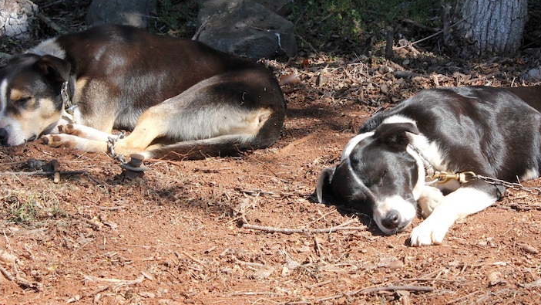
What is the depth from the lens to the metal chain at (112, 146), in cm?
646.5
